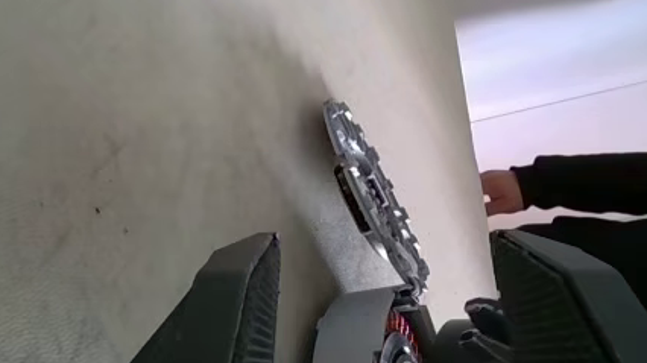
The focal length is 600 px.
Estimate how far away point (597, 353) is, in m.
0.067
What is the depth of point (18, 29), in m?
0.110
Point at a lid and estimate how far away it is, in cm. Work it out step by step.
Position in the image: (366, 186)
Edges: (325, 105), (419, 293)
Size in the image = sqrt((419 - 325)^2 + (293 - 105)^2) = 210 px
Physical size: about 8.0 cm
Depth = focal length * physical size / size in the image = 600 * 8.0 / 210 = 22.9 cm
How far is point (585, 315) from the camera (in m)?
0.071
